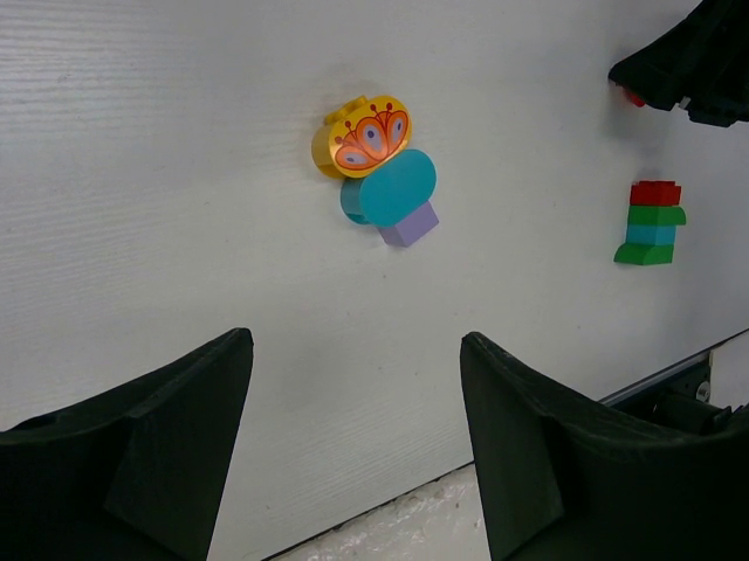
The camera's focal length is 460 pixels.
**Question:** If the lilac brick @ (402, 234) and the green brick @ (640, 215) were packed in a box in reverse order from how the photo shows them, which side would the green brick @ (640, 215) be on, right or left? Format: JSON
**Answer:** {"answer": "left"}

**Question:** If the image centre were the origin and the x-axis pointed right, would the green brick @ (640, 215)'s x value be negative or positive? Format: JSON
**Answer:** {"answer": "positive"}

